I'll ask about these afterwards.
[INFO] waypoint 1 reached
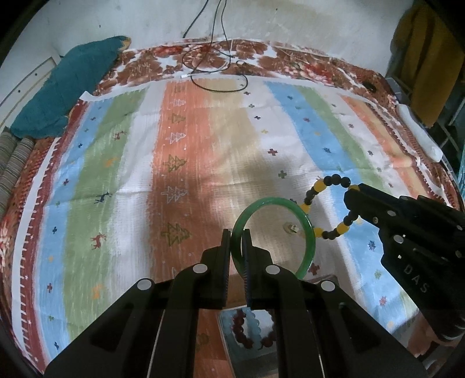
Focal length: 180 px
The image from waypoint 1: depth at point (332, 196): 30.1 centimetres
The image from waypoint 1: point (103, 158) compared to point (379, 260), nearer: Point (379, 260)
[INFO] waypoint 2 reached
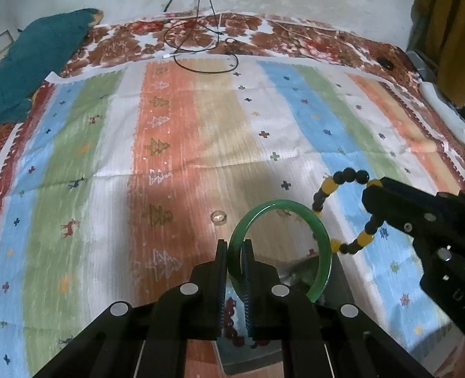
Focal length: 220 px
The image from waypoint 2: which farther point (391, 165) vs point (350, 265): Point (391, 165)
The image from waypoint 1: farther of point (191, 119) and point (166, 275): Point (191, 119)
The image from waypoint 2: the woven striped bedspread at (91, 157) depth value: 32.8 centimetres
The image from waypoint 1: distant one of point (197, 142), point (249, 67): Point (249, 67)
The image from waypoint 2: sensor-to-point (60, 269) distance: 21.6 centimetres
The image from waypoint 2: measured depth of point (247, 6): 71.5 centimetres
